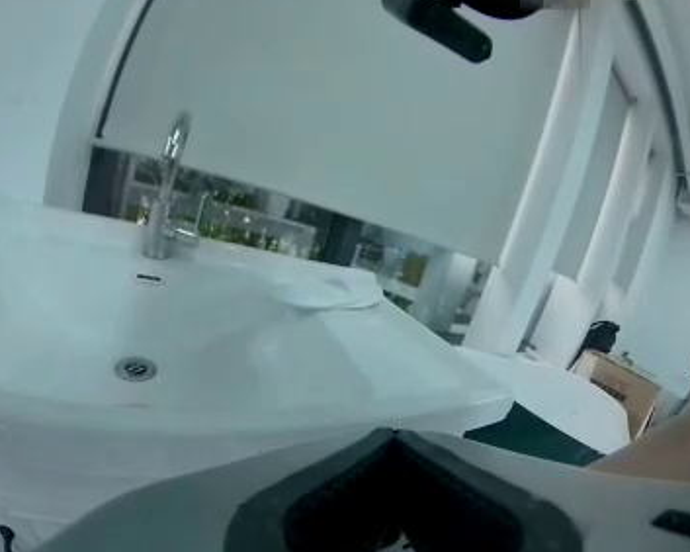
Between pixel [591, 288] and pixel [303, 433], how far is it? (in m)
2.218 m or so.
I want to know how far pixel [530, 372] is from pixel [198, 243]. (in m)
My estimate is 1.373 m.
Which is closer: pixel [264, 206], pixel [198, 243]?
Pixel [198, 243] sits closer.
